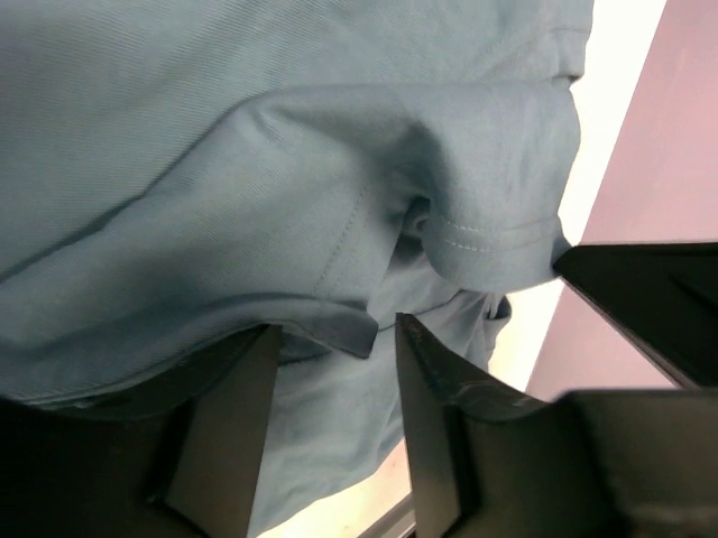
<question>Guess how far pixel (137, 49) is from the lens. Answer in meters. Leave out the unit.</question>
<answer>0.092</answer>
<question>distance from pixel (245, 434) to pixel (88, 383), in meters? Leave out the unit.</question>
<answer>0.039</answer>
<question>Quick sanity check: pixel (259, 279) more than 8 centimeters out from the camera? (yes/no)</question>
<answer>Yes.</answer>
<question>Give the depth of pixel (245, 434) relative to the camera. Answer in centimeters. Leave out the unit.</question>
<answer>10.8</answer>
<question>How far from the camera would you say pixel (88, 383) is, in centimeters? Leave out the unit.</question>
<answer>10.4</answer>
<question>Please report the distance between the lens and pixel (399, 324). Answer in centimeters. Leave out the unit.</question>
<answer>13.5</answer>
